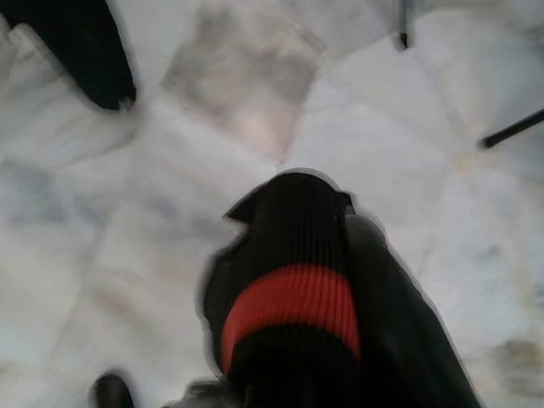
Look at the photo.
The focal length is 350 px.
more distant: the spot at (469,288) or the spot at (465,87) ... The spot at (465,87)
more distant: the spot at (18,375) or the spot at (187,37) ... The spot at (187,37)
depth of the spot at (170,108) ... 747 mm
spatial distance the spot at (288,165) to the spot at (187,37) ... 388 mm
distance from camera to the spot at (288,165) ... 718 mm
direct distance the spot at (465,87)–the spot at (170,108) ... 678 mm
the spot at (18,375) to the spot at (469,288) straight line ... 852 mm
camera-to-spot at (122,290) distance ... 654 mm
